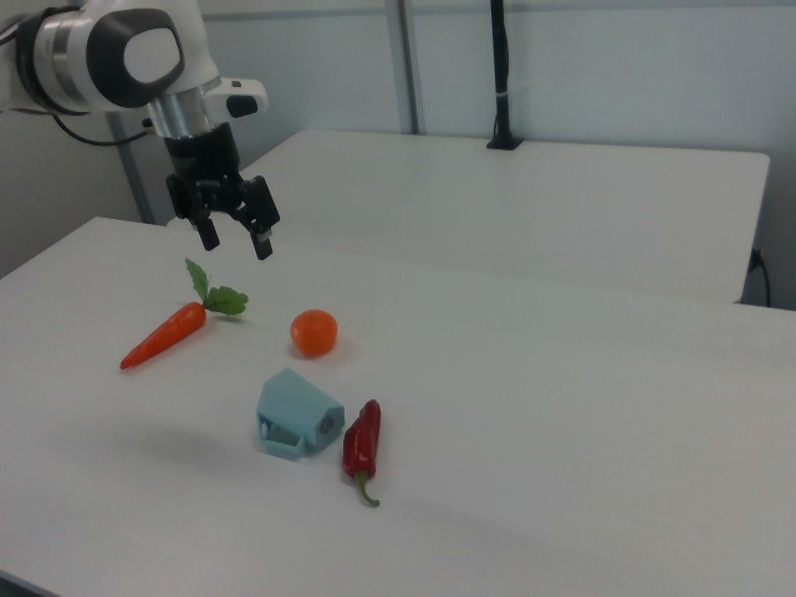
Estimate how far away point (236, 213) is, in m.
0.88
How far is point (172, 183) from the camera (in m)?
0.92
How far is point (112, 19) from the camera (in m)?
0.70
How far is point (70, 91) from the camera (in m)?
0.72
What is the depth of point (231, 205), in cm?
88.4
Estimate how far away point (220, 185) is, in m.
0.88
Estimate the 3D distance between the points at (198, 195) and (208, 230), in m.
0.07
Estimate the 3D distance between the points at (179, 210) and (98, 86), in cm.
25.7
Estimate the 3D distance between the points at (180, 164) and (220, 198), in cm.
5.9
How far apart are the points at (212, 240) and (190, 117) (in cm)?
19.6
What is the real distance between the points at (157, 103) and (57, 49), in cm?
12.1
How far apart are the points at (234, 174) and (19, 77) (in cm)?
23.7
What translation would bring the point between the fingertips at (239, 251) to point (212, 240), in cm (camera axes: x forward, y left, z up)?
1.8, 3.9, 1.5
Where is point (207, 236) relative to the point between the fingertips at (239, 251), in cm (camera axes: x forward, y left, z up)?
1.0, 4.3, 2.0
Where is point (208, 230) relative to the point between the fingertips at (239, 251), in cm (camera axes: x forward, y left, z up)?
1.0, 4.2, 2.7
